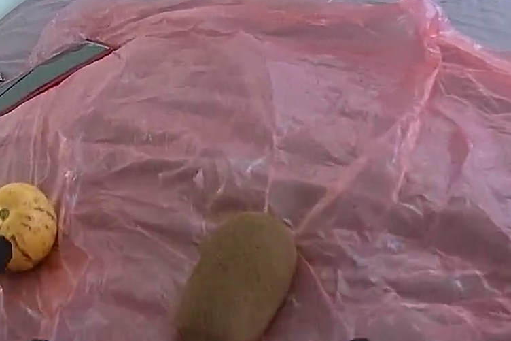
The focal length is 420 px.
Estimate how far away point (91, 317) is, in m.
0.20
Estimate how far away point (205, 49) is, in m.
0.32
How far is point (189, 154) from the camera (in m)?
0.25
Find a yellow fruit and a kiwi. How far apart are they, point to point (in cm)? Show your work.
Yellow fruit: pixel (17, 226), depth ≈ 22.7 cm
Kiwi: pixel (238, 286), depth ≈ 17.5 cm
Gap in the image plane ≈ 12.5 cm
Depth gap = 22.7 - 17.5 = 5.2 cm
Distance = sqrt(gap in the image plane^2 + depth gap^2) = sqrt(12.5^2 + 5.2^2) = 13.5 cm
